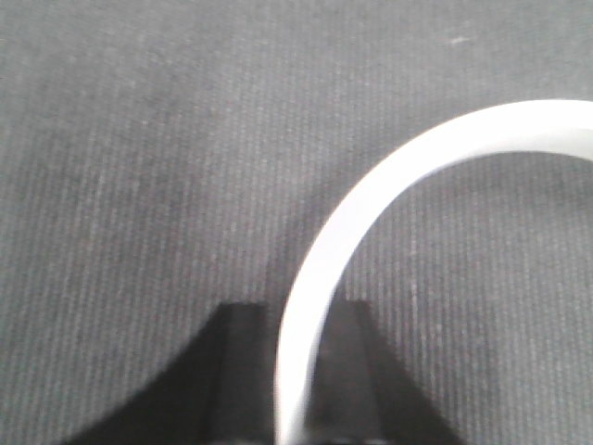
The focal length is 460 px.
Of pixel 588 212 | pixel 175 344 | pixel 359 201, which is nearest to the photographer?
pixel 359 201

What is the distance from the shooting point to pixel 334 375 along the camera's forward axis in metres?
0.085

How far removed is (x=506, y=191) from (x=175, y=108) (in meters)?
0.107

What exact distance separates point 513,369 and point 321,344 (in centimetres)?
7.4

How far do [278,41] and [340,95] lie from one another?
0.089 feet

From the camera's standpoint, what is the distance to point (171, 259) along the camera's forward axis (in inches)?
5.13

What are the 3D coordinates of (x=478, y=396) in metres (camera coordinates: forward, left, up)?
(0.131, -0.055, -0.055)

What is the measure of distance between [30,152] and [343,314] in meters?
0.100

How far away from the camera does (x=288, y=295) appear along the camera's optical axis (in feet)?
0.404

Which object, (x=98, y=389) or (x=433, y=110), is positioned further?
(x=433, y=110)

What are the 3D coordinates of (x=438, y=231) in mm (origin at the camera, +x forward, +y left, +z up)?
(141, -47, -9)

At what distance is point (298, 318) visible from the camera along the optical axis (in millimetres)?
98

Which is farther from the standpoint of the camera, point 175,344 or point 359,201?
point 175,344

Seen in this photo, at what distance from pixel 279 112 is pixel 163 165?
39mm

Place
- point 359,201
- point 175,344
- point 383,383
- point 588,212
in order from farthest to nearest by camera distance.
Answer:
point 588,212 → point 175,344 → point 359,201 → point 383,383

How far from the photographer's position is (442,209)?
5.61 inches

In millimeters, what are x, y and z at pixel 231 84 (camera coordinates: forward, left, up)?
(144, 17, 37)

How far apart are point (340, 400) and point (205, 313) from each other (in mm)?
59

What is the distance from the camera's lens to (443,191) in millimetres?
144

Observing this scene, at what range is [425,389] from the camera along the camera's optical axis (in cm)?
12.8

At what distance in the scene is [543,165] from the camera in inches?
5.89

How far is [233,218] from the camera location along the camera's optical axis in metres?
0.135

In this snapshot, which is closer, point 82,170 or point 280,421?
point 280,421
